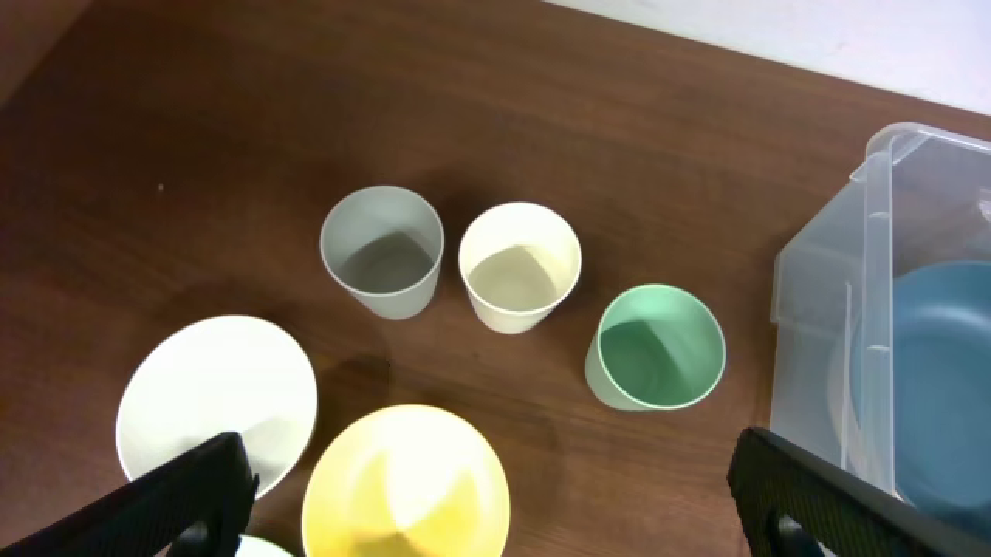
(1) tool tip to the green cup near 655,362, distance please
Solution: The fingertips are 302 millimetres from the green cup near 655,362.
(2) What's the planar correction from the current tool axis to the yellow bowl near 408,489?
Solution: Move 59 millimetres to the left and 201 millimetres down.
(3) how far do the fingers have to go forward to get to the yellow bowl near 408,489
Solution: Close to 168 millimetres.
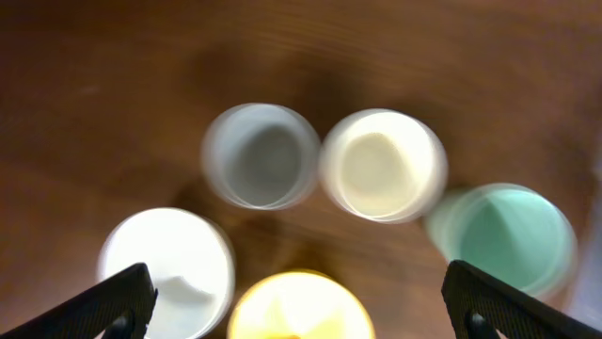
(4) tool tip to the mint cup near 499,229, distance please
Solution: The fingertips are 248 millimetres from the mint cup near 499,229.
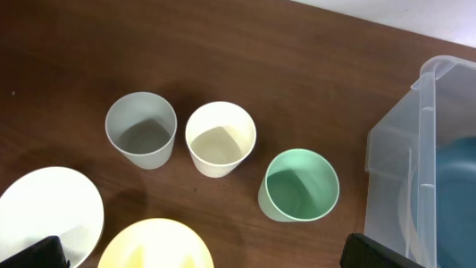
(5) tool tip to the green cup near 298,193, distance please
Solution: The fingertips are 302 millimetres from the green cup near 298,193.
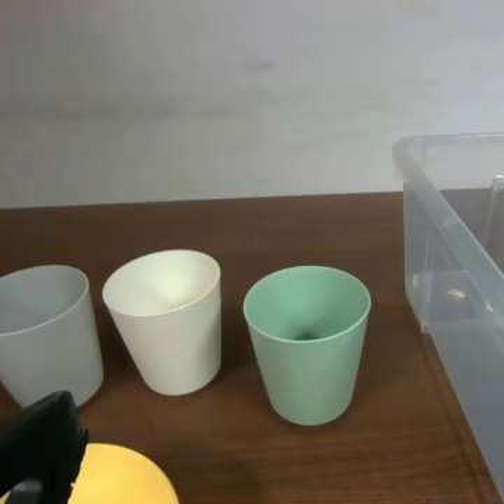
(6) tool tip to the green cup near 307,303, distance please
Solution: The fingertips are 225 millimetres from the green cup near 307,303.
